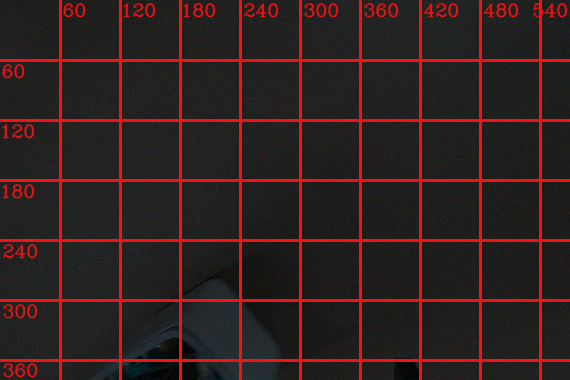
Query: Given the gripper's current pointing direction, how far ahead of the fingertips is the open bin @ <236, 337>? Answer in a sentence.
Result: In the pointing direction, the distance still to close between the jaws and the open bin @ <236, 337> is 24.6 cm.
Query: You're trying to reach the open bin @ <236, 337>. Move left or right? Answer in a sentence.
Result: In this image, the open bin @ <236, 337> sits on the gripper's left.
